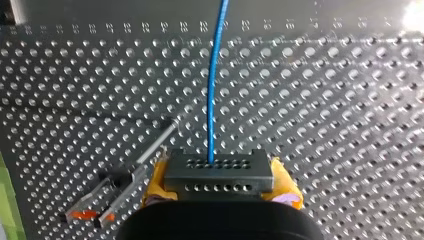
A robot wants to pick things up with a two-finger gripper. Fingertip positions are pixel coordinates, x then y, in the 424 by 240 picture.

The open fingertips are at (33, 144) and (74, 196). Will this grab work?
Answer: No

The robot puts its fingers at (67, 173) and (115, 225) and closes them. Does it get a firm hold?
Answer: Yes

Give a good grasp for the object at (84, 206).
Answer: [[79, 175], [115, 215]]

